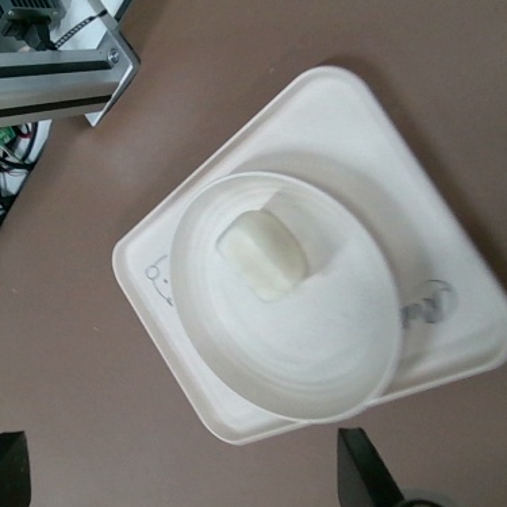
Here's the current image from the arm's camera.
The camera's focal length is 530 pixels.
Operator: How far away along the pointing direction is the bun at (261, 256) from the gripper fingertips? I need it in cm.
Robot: Approx. 23 cm.
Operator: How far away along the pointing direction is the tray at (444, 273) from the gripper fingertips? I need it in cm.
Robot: Approx. 17 cm.
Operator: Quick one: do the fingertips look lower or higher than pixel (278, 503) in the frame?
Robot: The fingertips are higher in the frame.
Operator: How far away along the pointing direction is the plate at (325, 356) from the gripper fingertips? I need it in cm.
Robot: Approx. 23 cm.
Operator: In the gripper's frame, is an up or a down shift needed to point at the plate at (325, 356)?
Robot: It's down.
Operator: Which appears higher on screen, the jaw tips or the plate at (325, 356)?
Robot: In the 2D image, the plate at (325, 356) appears higher than the jaw tips.
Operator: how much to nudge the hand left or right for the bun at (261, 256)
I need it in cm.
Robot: From here, 4 cm right.
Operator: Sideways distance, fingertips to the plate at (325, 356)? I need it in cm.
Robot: Approximately 9 cm right.
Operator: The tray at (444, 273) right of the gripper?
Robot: yes
